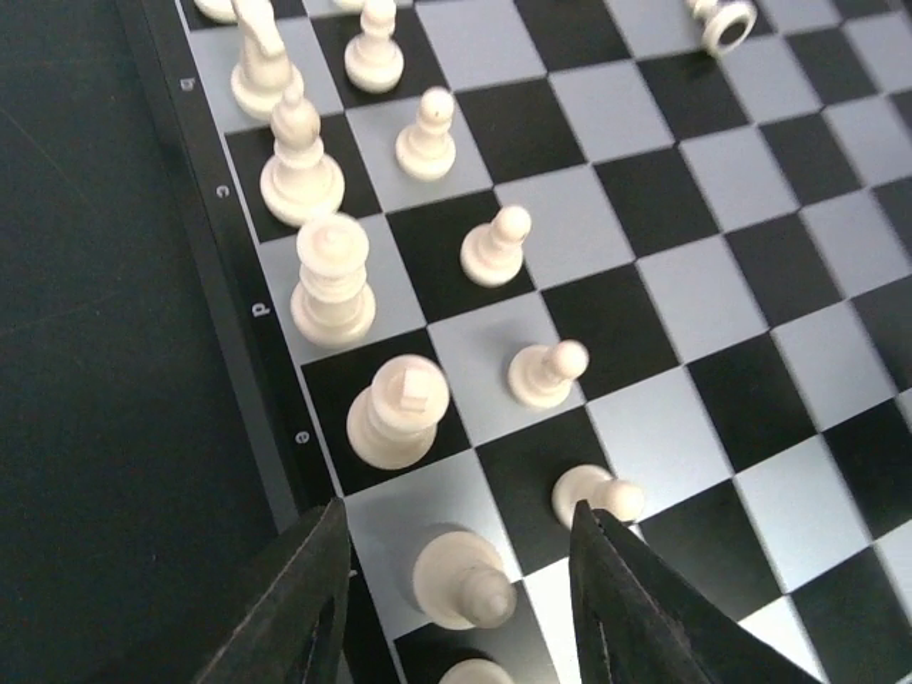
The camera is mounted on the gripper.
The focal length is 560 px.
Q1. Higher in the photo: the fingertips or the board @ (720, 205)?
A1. The board @ (720, 205).

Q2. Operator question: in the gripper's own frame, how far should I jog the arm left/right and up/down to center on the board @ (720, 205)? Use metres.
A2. 0.077 m to the right, 0.037 m up.

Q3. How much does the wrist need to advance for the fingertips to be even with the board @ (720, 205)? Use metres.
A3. 0.099 m.

